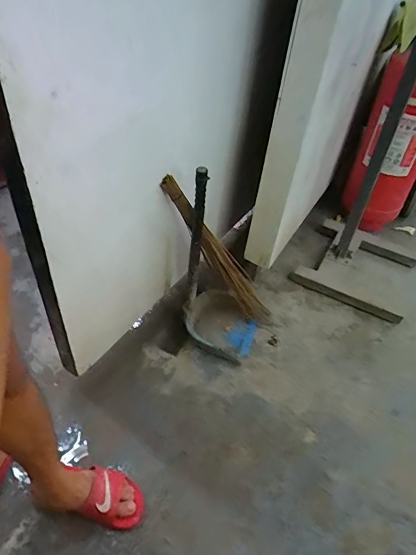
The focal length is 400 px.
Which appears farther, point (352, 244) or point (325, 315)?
point (352, 244)

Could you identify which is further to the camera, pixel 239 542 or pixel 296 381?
pixel 296 381

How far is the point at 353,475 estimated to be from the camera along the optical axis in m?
1.013

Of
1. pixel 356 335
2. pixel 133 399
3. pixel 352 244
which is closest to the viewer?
pixel 133 399

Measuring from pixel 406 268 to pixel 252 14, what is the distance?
1.095 metres

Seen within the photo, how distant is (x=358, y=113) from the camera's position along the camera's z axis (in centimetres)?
205.5

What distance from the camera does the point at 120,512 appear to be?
0.904 metres

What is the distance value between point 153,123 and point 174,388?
0.747 meters

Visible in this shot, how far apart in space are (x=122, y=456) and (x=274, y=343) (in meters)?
0.573

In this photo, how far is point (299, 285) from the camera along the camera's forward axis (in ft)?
4.946

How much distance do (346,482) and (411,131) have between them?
125.3 centimetres

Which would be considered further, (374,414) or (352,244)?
(352,244)

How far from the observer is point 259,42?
3.549 ft

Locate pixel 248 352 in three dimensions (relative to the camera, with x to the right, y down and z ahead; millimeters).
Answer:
(126, 236, 1265)

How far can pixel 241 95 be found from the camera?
1.169 m

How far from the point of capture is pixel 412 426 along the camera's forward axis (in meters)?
1.150

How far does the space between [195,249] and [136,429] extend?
20.32 inches

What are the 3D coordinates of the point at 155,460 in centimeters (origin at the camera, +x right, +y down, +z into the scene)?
(-13.8, 47.6, 104.5)

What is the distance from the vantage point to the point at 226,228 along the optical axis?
1476 millimetres

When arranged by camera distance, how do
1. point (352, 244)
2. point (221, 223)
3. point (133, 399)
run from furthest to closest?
point (352, 244) → point (221, 223) → point (133, 399)

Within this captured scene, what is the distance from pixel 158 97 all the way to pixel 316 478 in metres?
1.074

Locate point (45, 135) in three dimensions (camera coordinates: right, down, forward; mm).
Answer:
(-476, -415, 1177)

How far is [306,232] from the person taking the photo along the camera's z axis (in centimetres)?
183.9
